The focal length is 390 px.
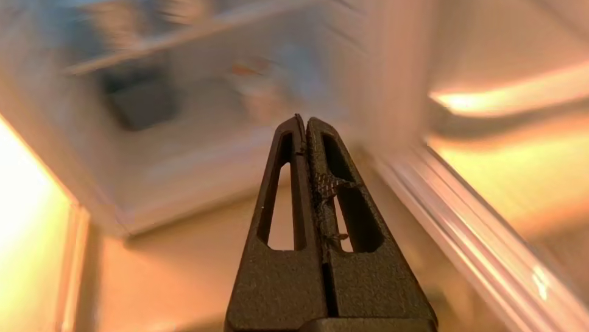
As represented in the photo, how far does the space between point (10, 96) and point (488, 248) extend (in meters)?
0.433

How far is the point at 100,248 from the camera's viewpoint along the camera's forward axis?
0.497 m

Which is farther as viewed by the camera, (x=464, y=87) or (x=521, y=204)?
(x=464, y=87)

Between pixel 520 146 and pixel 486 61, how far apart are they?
0.174 meters

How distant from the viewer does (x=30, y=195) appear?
0.571 m

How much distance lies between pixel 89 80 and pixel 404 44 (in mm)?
362

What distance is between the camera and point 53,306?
1.400 ft

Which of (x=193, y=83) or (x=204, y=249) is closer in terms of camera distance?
(x=204, y=249)

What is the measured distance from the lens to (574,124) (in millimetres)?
537

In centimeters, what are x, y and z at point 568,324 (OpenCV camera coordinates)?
(21.4, 12.4, 32.6)

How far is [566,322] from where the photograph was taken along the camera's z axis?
32.7 cm

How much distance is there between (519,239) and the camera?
37.1cm

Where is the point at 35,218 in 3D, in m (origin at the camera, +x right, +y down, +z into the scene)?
(-0.368, 0.075, 0.542)

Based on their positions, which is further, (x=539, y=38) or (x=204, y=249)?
(x=539, y=38)

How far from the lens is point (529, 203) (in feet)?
1.560

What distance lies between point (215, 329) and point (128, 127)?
0.292m

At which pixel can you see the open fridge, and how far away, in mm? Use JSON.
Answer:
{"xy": [173, 200], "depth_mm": 470}

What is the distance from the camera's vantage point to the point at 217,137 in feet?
1.711
